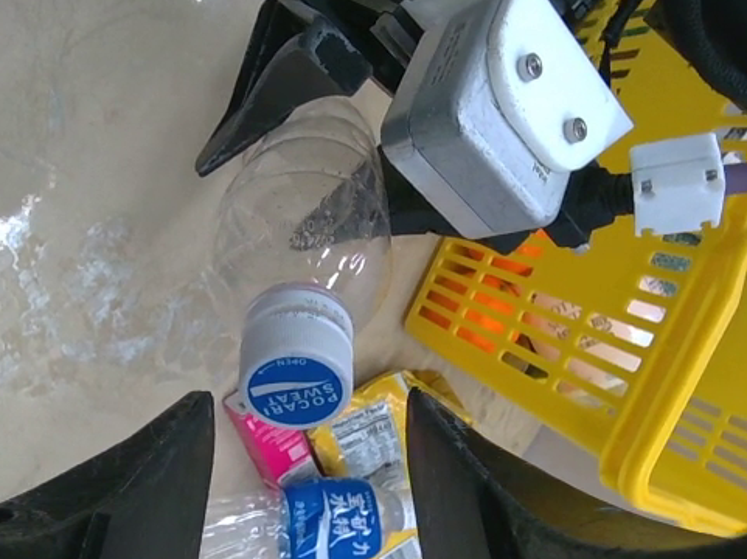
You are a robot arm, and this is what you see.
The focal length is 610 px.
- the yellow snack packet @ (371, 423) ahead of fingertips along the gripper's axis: 0.18 m.
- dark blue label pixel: (340, 528)
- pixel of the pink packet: (267, 443)
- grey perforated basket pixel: Can't see any grey perforated basket.
